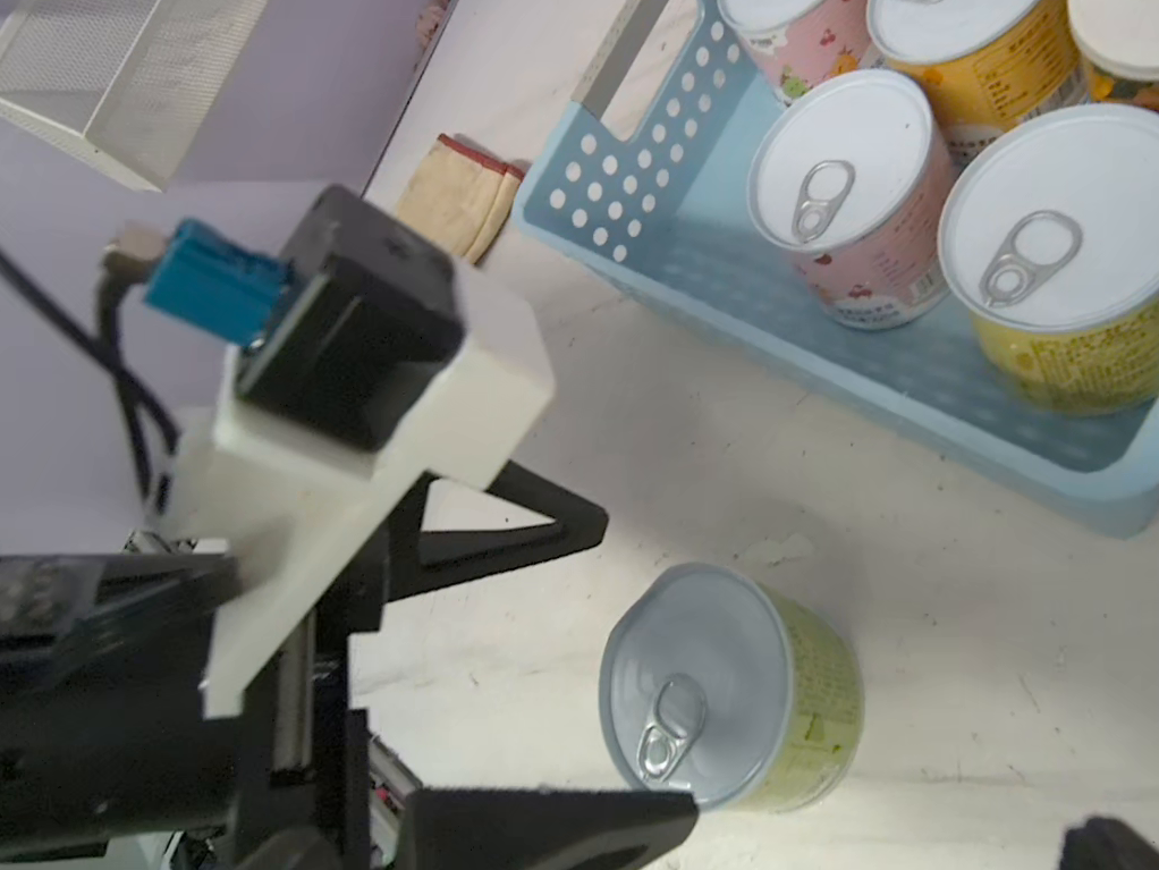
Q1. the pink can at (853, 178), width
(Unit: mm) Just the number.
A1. 69

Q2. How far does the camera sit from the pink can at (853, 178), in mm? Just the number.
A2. 287

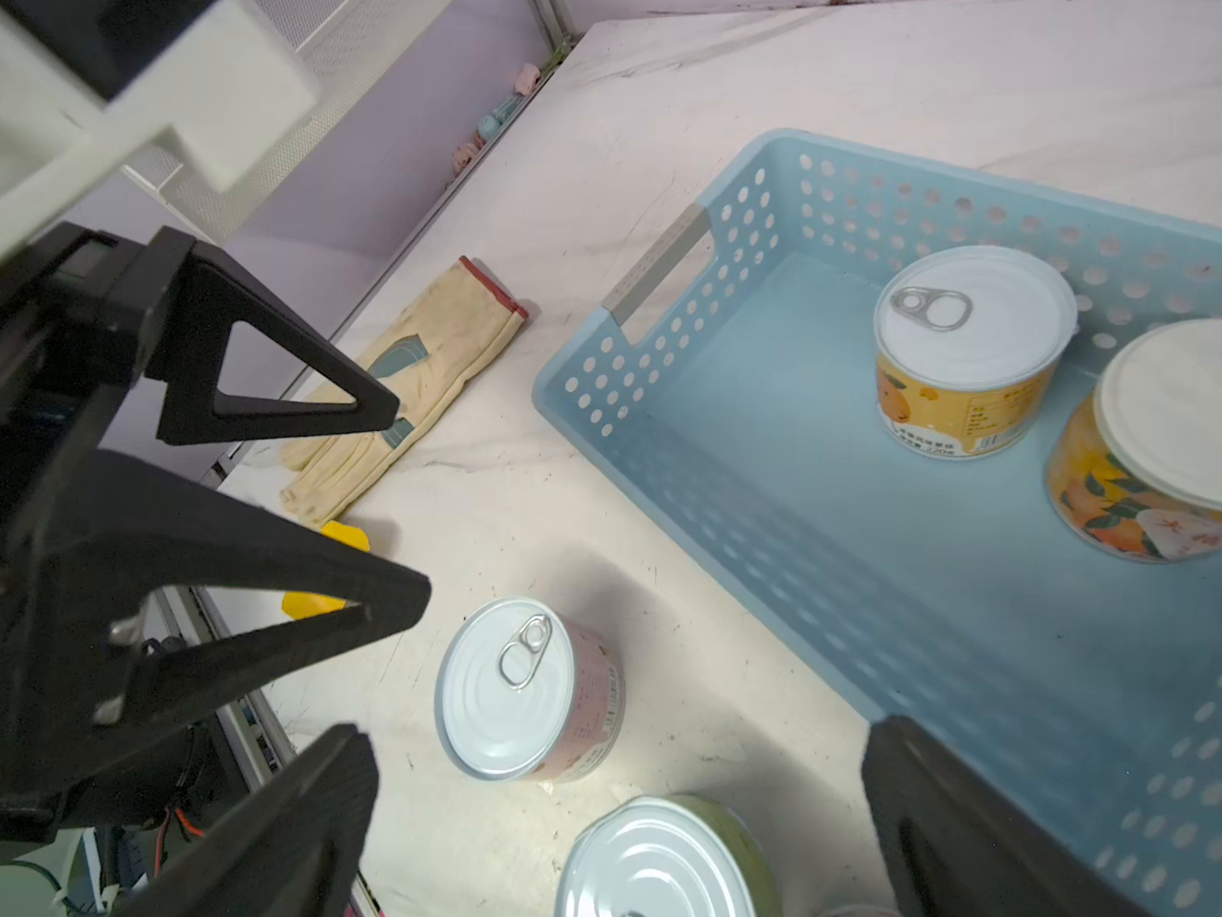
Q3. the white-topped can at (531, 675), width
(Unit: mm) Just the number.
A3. 93

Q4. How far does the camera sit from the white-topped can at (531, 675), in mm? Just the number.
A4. 243

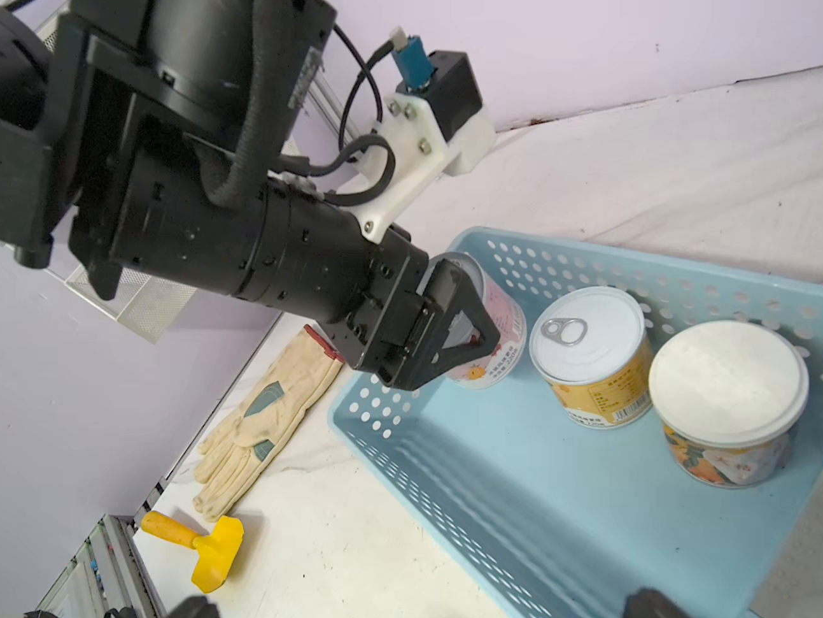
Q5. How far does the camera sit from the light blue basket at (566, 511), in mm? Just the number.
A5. 300

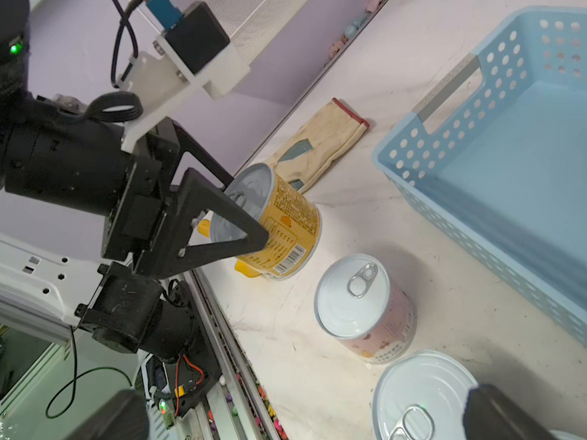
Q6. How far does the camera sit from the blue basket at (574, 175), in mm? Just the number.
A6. 306

